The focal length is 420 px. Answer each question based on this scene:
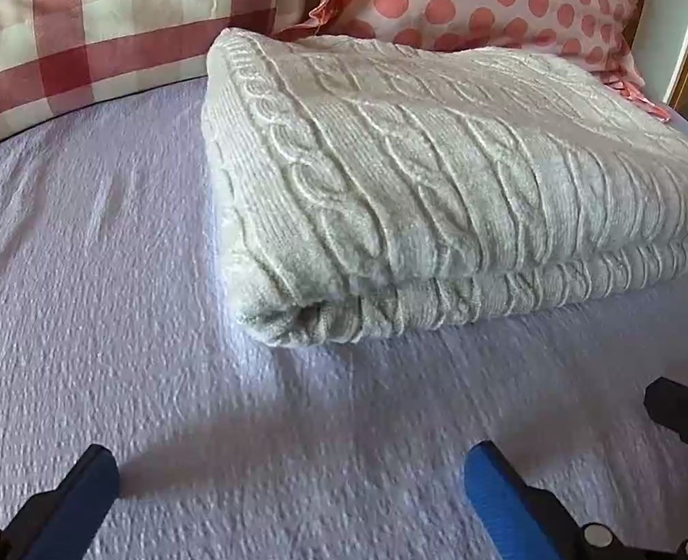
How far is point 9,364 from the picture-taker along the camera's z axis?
0.107m

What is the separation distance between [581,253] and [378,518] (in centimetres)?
10.8

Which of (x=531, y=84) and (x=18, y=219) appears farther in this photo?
(x=531, y=84)

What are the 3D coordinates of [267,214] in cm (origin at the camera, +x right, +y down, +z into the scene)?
(-1.9, -1.6, 10.2)

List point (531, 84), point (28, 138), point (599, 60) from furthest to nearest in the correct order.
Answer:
point (599, 60), point (28, 138), point (531, 84)

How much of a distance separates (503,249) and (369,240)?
0.138ft

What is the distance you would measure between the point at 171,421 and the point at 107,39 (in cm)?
24.4

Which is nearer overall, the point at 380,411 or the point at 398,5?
the point at 380,411

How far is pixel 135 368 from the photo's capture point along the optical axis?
0.115 meters

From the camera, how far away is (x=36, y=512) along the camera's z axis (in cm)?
5.8

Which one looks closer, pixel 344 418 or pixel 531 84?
pixel 344 418

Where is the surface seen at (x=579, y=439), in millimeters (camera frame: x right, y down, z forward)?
(79, 48, 114)

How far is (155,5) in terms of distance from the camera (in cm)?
20.7

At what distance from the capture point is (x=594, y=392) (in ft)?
0.414

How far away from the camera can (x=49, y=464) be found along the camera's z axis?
8.9 cm

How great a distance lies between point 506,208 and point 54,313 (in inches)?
6.03

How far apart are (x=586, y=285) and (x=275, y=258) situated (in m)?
0.123

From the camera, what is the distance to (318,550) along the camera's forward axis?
0.286 ft

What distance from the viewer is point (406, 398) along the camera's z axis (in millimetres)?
119

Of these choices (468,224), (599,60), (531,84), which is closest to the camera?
(468,224)

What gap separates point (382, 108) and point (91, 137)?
18.7 cm

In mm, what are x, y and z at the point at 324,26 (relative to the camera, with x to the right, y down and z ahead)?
(-9, -201, 288)

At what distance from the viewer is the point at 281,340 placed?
117mm
